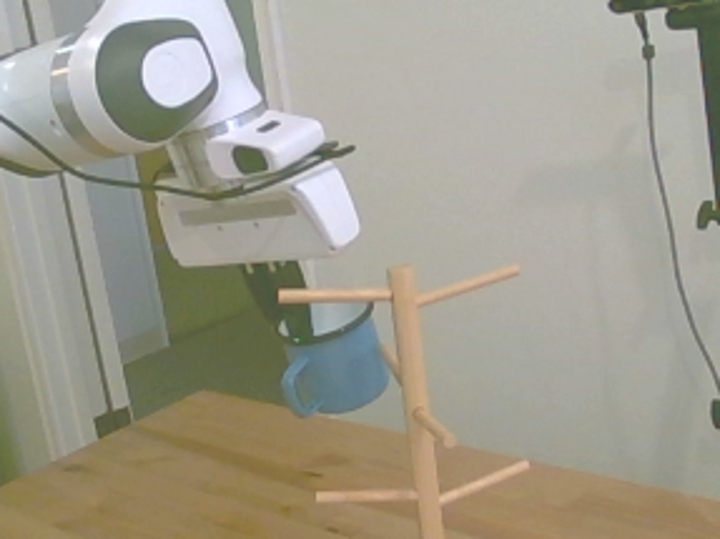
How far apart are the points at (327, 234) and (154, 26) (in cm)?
20.0
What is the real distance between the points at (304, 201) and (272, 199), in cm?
4.2
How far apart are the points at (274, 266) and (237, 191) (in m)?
0.075
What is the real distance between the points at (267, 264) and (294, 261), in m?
0.023
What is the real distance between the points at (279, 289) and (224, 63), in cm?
19.5
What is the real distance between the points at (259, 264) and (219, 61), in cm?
17.7
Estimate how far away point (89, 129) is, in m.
0.697
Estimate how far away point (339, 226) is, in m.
0.774
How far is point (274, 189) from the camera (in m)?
0.778
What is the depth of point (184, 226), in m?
0.870
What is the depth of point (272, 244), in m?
0.814
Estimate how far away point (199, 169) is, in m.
0.786
